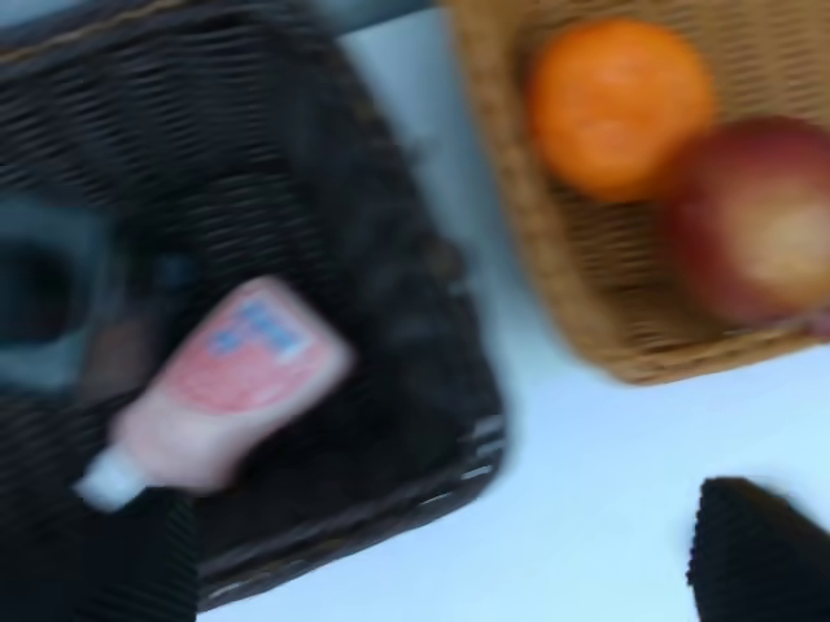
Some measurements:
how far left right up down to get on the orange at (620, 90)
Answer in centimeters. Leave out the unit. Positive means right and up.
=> (7.8, 3.5)
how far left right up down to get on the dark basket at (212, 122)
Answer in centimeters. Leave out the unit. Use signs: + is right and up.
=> (-8.7, 2.3)
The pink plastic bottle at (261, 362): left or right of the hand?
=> left
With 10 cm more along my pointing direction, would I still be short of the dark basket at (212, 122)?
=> Yep
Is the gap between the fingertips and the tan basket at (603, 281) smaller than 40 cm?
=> Yep
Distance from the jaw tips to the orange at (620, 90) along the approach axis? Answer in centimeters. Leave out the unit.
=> 22.7
